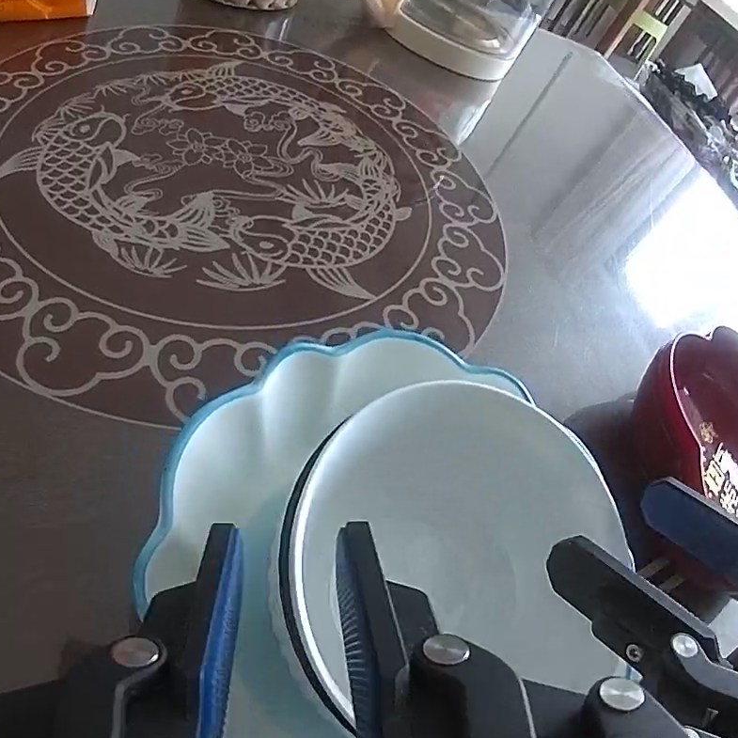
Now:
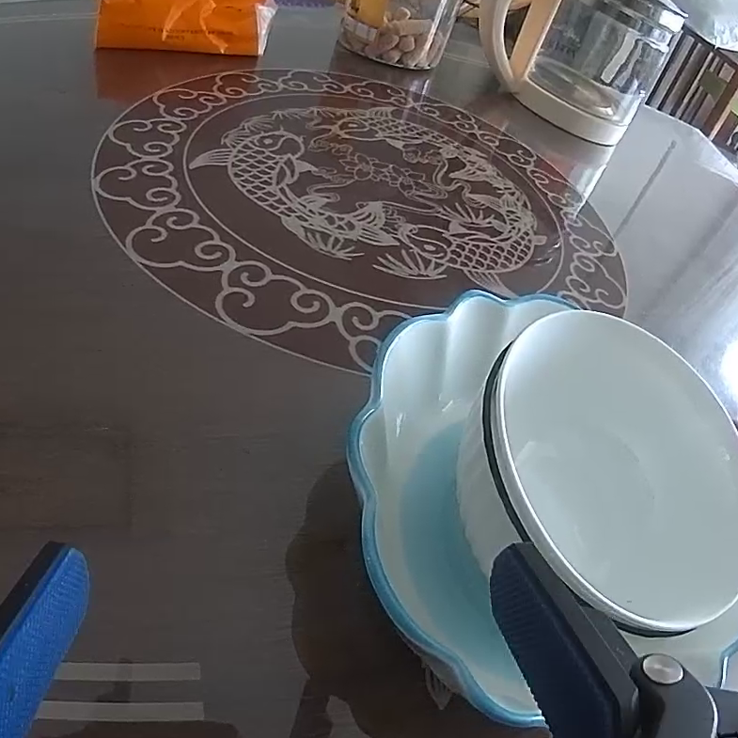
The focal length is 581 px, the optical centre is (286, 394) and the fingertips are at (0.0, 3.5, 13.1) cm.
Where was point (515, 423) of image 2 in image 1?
[326, 539]
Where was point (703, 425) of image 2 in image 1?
[567, 474]
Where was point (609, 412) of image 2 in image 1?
[456, 481]
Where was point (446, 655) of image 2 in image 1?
out of view
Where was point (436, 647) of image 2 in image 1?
out of view
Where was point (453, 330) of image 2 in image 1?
[269, 403]
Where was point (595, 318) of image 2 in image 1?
[436, 384]
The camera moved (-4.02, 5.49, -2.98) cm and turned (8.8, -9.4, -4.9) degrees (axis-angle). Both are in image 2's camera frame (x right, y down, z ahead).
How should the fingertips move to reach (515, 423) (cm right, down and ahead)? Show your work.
In image 1: (326, 539)
Lens distortion: small
Without the rotation = (326, 539) rotated by (-8.8, 9.4, 4.9) degrees = (411, 651)
Shift in y = 651 - 423 = 228 px
Pixels from centre = 651 - 394 = 257 px
Depth = (focal length × move down - pixels from centre × move ahead) / shift = (581 × 5.49 - 257 × (-2.98)) / 228 = (3189.69 - (-765.86)) / 228 = 3955.55 / 228 = 17.3 cm
Right of the camera ≈ 7.3 cm
Down from the camera ≈ 0.9 cm
From the fingertips = (right, down, depth) - fingertips = (7.3, 0.9, 17.3) - (0.0, 3.5, 13.1) = (7.3, -2.6, 4.2) cm
Between the fingers? no
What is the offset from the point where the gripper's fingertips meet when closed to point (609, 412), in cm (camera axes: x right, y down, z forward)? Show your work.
In image 1: (456, 481)
Lens distortion: noticeable, but triangulation still works here
Without the rotation = (456, 481) rotated by (-8.8, 9.4, 4.9) degrees = (562, 605)
Shift in y = 605 - 412 = 193 px
Pixels from centre = 605 - 394 = 211 px
Depth = (focal length × move down - pixels from centre × move ahead) / shift = (581 × 5.49 - 211 × (-2.98)) / 193 = (3189.69 - (-628.78)) / 193 = 3818.47 / 193 = 19.8 cm
Right of the camera ≈ 12.4 cm
Down from the camera ≈ 0.7 cm
From the fingertips = (right, down, depth) - fingertips = (12.4, 0.7, 19.8) - (0.0, 3.5, 13.1) = (12.4, -2.8, 6.7) cm
Between the fingers? no
